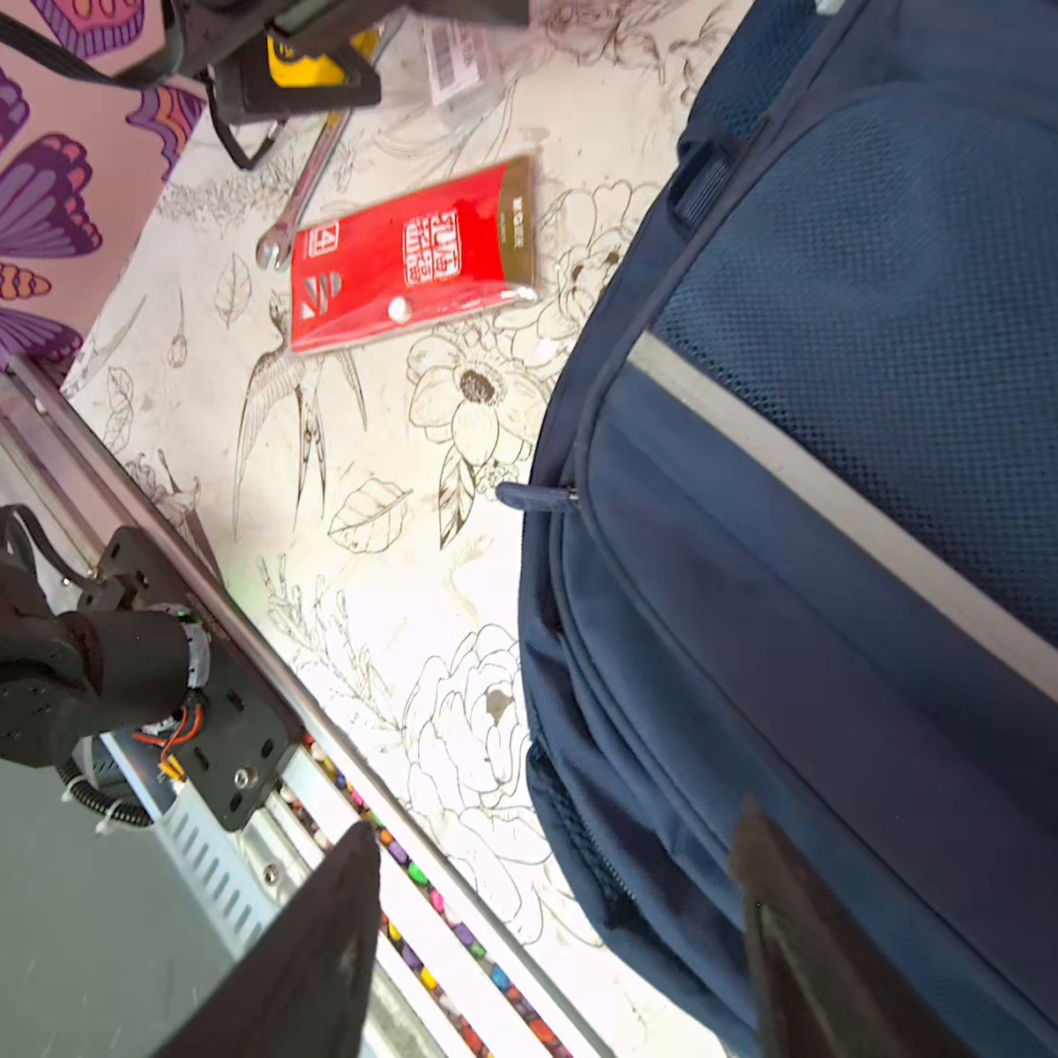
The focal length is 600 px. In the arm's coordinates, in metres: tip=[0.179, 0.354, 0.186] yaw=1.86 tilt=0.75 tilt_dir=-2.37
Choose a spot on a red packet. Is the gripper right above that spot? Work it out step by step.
Red packet: pixel (434, 255)
Where the gripper would land: (665, 756)
Gap right in the picture ≈ -0.137 m
Gap up in the picture ≈ 0.227 m
Picture right, in the arm's axes = (cos(yaw), sin(yaw)) = (cos(1.86), sin(1.86)) = (-0.285, 0.958)
Picture up, in the arm's axes = (-sin(yaw), cos(yaw)) = (-0.958, -0.285)
Move = gap right × picture right + gap up × picture up = -0.137 × (-0.285, 0.958) + 0.227 × (-0.958, -0.285) = (-0.178, -0.196) m
New position = tip + move = (0.179, 0.354) + (-0.178, -0.196) = (0.001, 0.158) m
Distance to move = √((-0.178)² + (-0.196)²) = 0.265 m
Lined up (within 0.02 m)? 0.265 ≥ 0.02, so no
